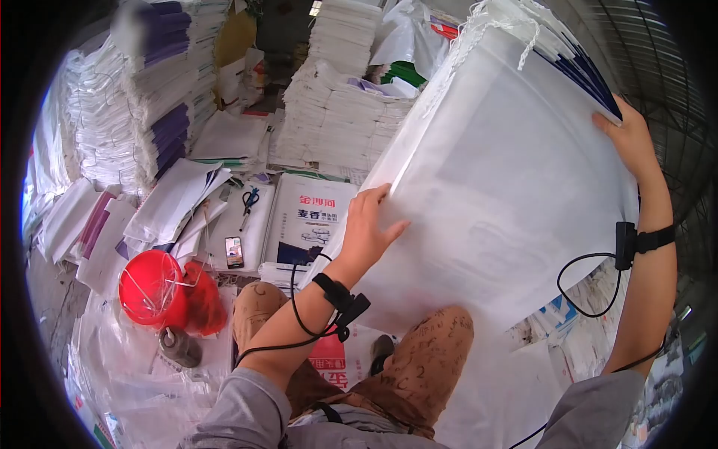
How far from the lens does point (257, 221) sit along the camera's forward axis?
1022mm

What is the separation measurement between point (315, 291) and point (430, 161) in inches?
10.61

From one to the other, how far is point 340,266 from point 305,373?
264mm

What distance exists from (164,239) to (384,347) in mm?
1061

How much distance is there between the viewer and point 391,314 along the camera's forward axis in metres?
0.681

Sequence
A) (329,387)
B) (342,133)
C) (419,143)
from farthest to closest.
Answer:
(342,133) → (329,387) → (419,143)

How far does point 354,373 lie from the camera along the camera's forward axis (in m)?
0.764

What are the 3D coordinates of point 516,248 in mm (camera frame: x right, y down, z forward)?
(284, 48, 397)

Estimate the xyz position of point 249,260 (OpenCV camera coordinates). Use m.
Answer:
(-0.531, 0.151, 0.869)

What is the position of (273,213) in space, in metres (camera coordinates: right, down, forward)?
(-0.521, -0.058, 1.113)

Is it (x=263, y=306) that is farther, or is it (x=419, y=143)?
(x=263, y=306)

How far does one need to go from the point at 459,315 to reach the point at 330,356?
549 millimetres

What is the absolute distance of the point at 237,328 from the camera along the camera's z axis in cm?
37.4

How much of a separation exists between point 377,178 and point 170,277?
0.801 meters

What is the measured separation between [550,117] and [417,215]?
29.0 cm

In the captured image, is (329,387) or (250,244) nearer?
(329,387)

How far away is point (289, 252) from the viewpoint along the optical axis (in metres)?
1.052

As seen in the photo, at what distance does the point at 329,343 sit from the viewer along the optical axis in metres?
0.807

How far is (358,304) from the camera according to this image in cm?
38.5

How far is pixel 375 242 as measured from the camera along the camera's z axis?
387 mm

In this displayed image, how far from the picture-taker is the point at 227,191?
3.465 feet

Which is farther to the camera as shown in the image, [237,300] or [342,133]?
[342,133]

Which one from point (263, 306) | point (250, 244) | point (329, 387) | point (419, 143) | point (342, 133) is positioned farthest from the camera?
point (342, 133)
